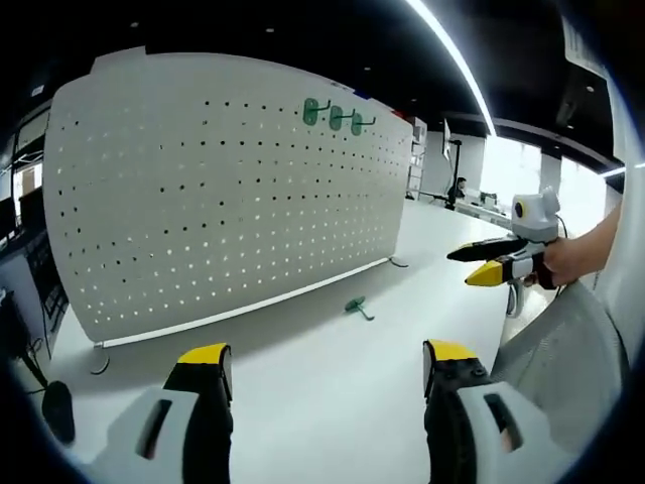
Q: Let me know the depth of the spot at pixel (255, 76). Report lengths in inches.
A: About 8.0 inches.
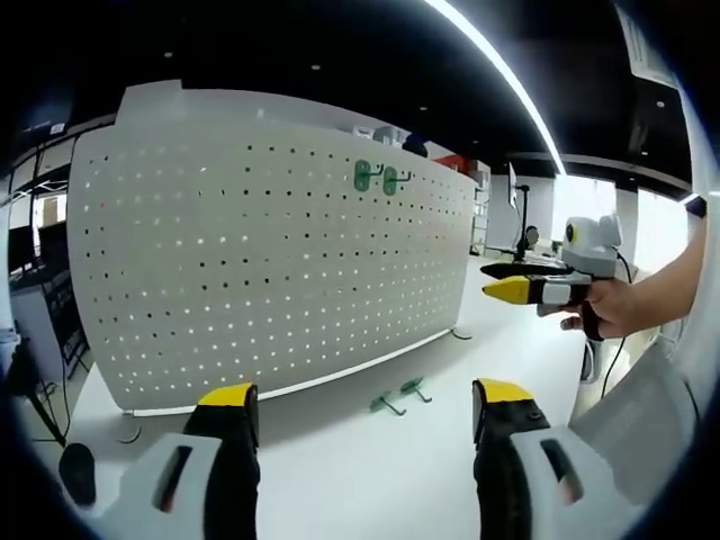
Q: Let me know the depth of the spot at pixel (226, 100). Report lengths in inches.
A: About 71.4 inches.
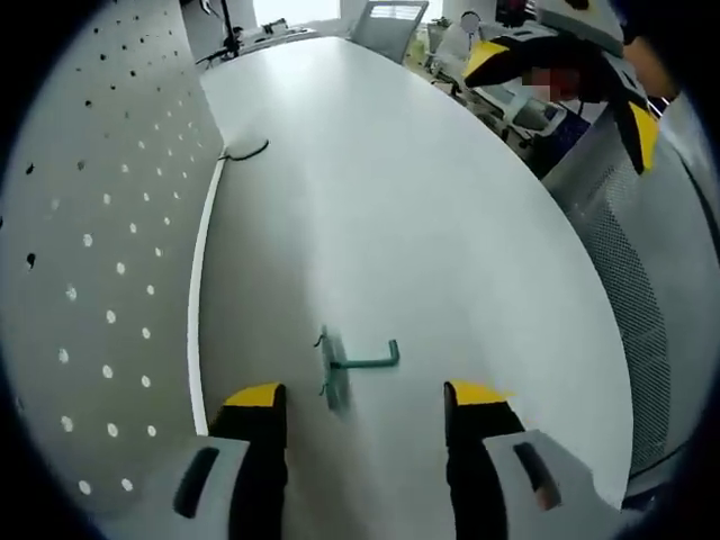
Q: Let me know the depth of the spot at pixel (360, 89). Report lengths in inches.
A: About 12.4 inches.
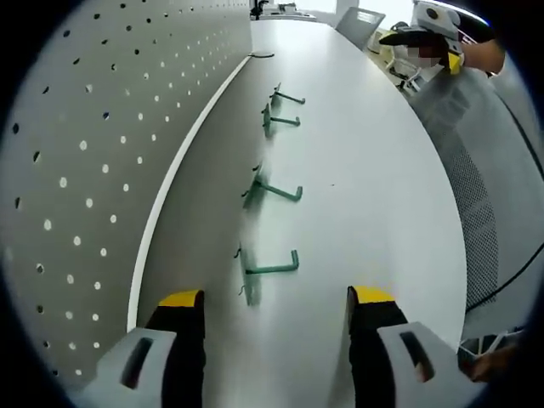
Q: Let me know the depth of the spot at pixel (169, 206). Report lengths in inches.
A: About 5.9 inches.
